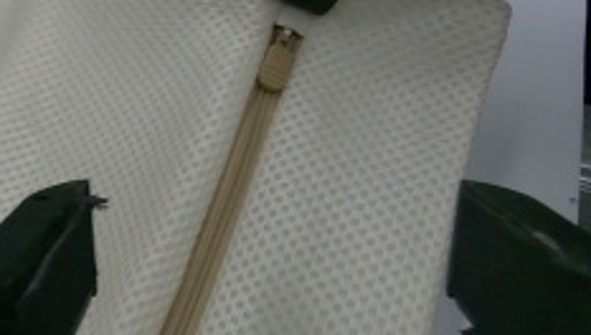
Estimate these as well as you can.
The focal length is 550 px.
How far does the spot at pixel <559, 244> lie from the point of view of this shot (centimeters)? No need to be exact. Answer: ~8 centimeters
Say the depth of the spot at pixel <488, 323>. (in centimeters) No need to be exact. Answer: ~9 centimeters
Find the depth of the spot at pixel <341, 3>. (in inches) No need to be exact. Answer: ~8 inches
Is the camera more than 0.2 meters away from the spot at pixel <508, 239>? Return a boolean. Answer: false
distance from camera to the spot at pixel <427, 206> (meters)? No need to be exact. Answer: ~0.17 meters
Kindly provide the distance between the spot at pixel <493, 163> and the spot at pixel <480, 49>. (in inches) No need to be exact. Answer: ~4 inches
